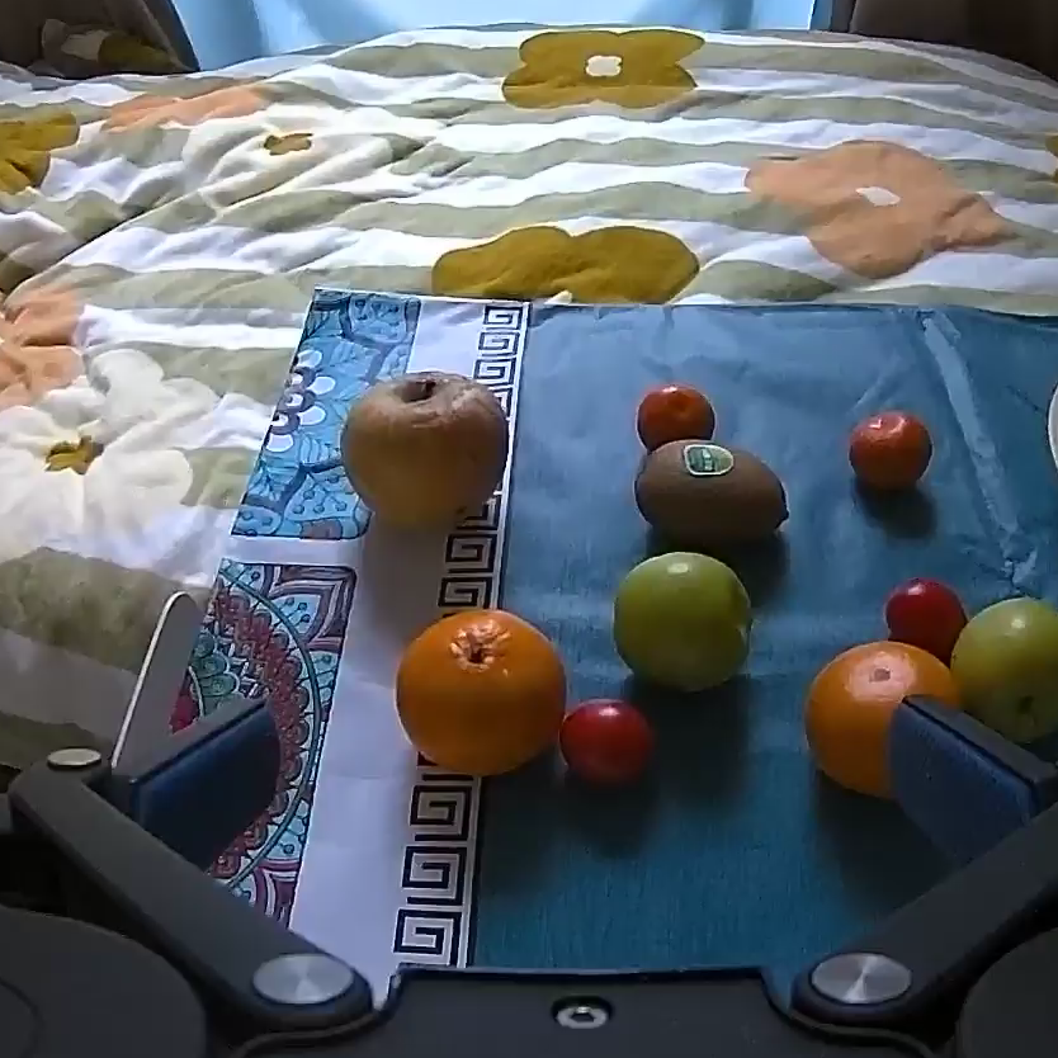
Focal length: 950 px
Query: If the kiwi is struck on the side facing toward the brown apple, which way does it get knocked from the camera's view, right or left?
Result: right
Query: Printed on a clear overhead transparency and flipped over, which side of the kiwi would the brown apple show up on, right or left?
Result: right
